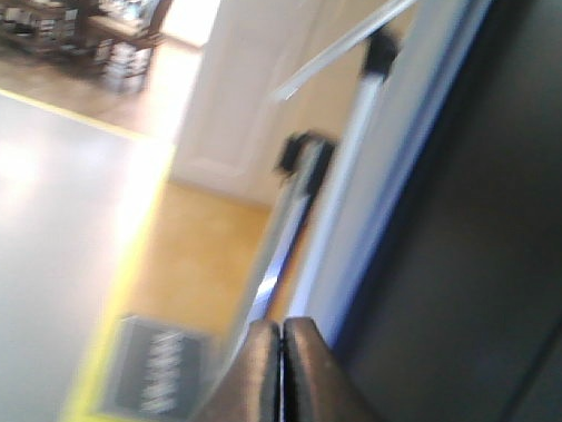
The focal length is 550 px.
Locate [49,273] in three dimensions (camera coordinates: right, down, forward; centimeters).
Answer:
(-76.1, 20.5, 181.7)

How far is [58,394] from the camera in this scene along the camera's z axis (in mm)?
1372

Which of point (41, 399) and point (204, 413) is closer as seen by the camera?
point (204, 413)

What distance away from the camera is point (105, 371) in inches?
57.19

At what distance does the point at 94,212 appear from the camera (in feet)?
7.552

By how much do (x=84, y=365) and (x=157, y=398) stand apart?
25.2cm

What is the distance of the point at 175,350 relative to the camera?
1578 mm

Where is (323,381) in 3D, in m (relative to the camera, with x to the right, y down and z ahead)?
(0.007, 0.027, 0.086)

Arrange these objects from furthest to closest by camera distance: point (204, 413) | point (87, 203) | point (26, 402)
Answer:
point (87, 203) → point (26, 402) → point (204, 413)

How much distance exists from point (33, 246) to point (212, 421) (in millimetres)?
2035

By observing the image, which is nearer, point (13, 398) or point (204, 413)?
point (204, 413)

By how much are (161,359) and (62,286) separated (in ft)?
1.552

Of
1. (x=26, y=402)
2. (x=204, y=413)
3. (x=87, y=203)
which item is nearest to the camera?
(x=204, y=413)

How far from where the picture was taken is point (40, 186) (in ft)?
7.784

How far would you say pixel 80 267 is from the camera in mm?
1891

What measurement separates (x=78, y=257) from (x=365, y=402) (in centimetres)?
200.5

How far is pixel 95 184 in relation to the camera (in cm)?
257.3

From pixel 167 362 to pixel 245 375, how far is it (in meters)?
1.522

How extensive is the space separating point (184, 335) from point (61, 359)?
344 mm

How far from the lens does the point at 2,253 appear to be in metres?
1.836

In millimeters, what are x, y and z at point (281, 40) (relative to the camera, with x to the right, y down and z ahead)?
(0, -798, 2573)

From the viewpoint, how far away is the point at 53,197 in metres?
2.322
